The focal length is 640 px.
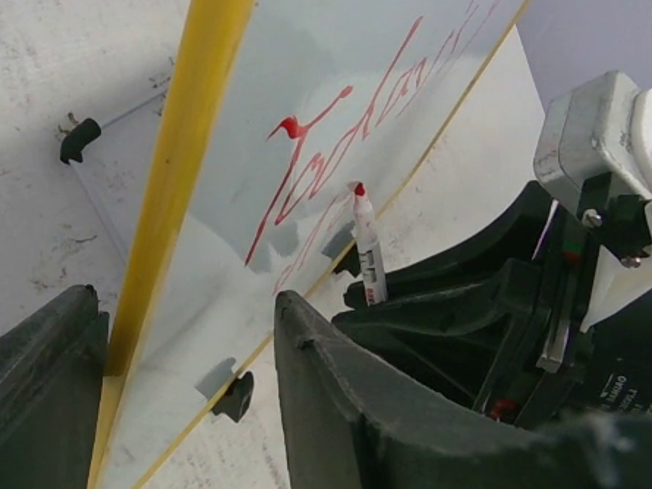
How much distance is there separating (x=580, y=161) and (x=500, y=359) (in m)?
0.09

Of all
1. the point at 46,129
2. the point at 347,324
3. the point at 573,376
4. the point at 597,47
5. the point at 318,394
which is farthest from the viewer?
the point at 597,47

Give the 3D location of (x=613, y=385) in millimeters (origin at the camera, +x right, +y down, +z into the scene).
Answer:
(106, 53, 262)

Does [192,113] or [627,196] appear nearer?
[192,113]

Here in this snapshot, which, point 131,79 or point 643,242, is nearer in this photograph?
point 643,242

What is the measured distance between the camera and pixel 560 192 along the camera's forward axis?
8.63 inches

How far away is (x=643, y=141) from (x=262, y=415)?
0.826 ft

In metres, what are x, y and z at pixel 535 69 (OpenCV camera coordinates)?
(0.255, -0.219, 0.842)

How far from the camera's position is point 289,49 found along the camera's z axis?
0.354 ft

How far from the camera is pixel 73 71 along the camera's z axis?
306mm

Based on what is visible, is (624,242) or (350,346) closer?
(350,346)

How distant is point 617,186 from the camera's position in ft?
0.68

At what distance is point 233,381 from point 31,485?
243 mm

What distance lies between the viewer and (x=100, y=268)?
1.000 feet

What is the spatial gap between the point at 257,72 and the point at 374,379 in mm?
50

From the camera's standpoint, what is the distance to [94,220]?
1.001 ft

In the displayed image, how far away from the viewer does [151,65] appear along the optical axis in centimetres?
34.7

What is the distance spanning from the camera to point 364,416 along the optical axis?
0.247 ft

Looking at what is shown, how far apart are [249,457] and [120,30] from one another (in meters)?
0.25

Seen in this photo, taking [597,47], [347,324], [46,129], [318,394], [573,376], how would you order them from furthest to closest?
[597,47]
[347,324]
[46,129]
[573,376]
[318,394]

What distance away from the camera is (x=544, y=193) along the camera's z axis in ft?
0.88

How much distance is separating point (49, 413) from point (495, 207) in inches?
23.59

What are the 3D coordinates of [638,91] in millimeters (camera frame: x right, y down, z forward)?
(99, -50, 224)
